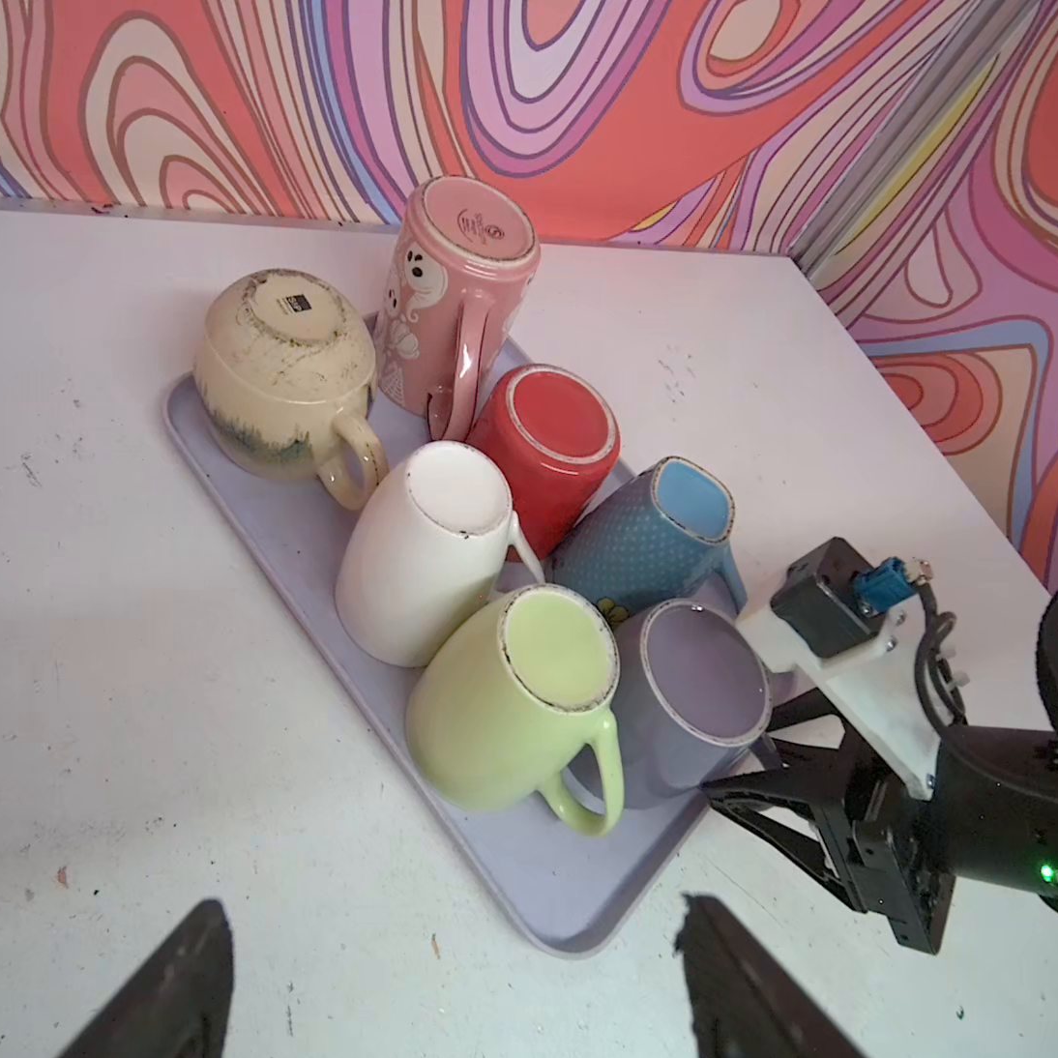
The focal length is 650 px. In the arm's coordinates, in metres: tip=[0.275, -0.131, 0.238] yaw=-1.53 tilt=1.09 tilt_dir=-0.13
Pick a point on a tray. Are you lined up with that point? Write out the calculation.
Tray: at (569, 905)
Going straight down, the gripper lands at: (279, 1011)
Offset right in the image ~ 0.137 m
Offset up in the image ~ 0.042 m
Image right, in the arm's axes = (cos(yaw), sin(yaw)) = (cos(-1.53), sin(-1.53)) = (0.041, -0.999)
Image up, in the arm's axes = (-sin(yaw), cos(yaw)) = (0.999, 0.041)
Move = offset right * image right + offset up * image up = 0.137 * (0.041, -0.999) + 0.042 * (0.999, 0.041) = (0.048, -0.135) m
Target = tip + move = (0.275, -0.131) + (0.048, -0.135) = (0.323, -0.266) m
Distance to move = sqrt(0.048**2 + (-0.135)**2) = 0.143 m
Lined up (within 0.02 m)? 0.143 >= 0.02, so no
